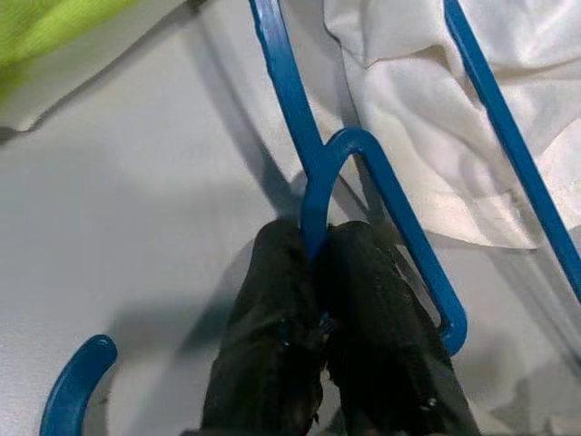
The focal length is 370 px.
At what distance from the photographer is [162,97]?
0.10 m

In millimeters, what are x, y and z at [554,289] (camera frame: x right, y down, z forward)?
(114, 32, 157)

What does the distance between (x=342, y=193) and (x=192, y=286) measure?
53 millimetres

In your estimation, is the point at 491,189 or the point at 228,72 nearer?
the point at 228,72

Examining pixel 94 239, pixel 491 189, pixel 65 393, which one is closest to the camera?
pixel 65 393

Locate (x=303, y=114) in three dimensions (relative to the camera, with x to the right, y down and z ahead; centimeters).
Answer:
(0.4, -2.9, 10.7)

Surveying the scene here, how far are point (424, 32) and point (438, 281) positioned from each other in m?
0.08

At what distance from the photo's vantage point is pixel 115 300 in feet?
0.30

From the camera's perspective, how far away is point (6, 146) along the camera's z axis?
0.286 feet

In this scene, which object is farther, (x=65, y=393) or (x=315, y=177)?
(x=315, y=177)

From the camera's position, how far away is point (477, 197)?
0.466 ft

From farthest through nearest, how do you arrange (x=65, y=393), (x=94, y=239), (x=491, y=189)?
1. (x=491, y=189)
2. (x=94, y=239)
3. (x=65, y=393)

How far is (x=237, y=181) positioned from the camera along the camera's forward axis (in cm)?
10.5

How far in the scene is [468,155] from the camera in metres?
0.14

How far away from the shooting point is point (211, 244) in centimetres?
10.0

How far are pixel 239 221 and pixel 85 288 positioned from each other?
4.2cm

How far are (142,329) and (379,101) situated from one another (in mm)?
103

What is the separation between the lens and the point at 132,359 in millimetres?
89

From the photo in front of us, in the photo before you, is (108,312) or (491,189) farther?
(491,189)

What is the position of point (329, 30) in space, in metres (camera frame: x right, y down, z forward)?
(0.013, -0.061, 0.120)

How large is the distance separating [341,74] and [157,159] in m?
0.06

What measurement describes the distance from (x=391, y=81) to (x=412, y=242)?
5.6 centimetres

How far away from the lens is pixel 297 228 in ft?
0.32
